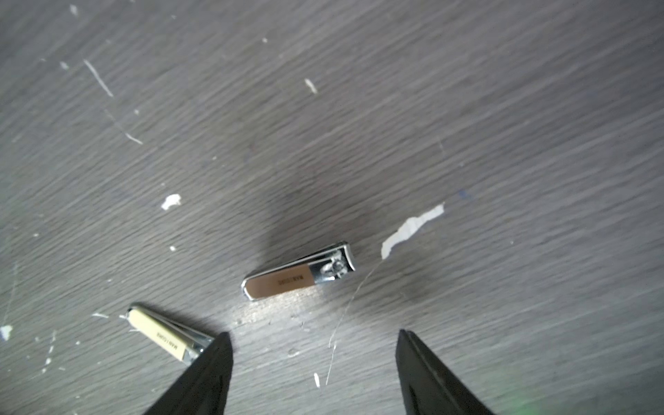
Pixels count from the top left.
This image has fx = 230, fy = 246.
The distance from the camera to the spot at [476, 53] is 8.7 cm.
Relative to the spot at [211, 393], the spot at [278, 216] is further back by 3.8 cm.
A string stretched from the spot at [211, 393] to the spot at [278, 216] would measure 6.3 cm.
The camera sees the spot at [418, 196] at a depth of 10.1 cm.
